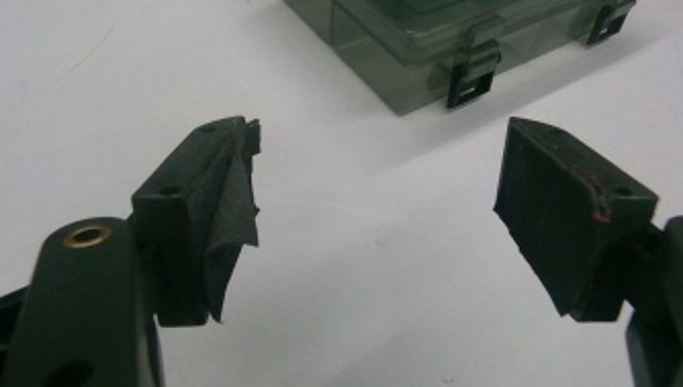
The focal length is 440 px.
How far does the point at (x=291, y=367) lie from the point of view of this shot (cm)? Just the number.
14.6
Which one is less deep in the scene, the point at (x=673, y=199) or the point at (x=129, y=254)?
point at (x=129, y=254)
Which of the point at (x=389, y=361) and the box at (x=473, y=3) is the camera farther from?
box at (x=473, y=3)
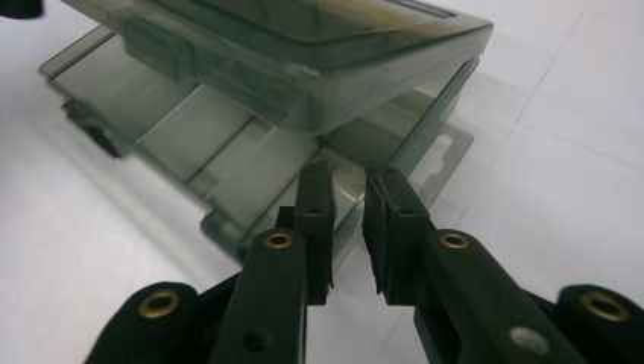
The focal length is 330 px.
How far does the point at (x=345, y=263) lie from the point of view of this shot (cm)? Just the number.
14.7
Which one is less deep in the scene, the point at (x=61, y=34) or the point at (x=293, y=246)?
point at (x=293, y=246)
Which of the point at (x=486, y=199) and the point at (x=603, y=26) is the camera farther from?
point at (x=603, y=26)
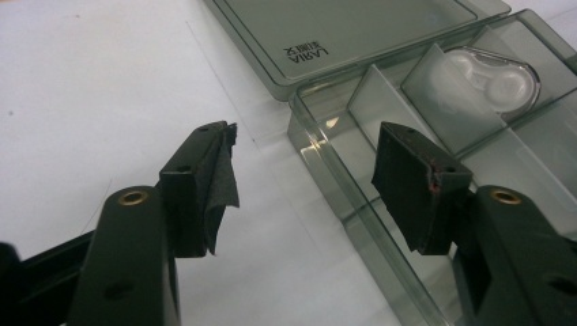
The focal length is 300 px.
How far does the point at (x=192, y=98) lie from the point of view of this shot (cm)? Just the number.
18.0
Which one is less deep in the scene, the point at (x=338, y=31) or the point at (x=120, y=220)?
point at (x=120, y=220)
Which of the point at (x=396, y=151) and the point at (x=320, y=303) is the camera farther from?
point at (x=320, y=303)
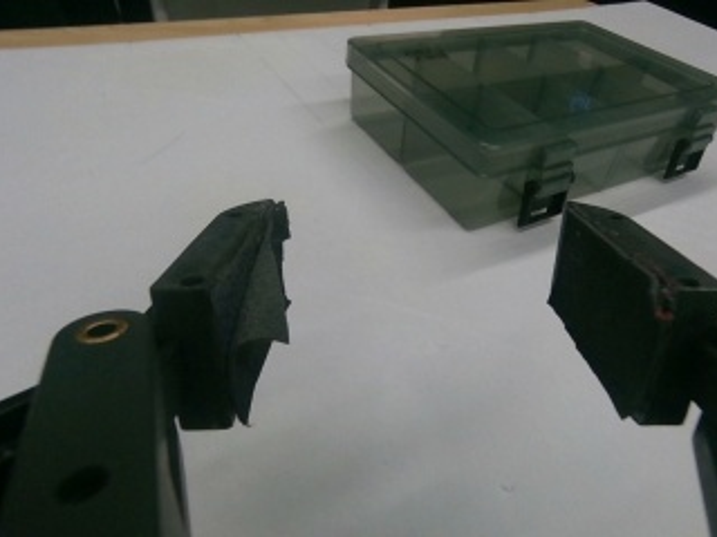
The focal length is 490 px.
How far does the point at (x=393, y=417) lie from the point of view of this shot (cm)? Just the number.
15.6
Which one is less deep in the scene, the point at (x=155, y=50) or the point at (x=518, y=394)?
point at (x=518, y=394)
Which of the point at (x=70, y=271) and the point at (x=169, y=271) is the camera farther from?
point at (x=70, y=271)
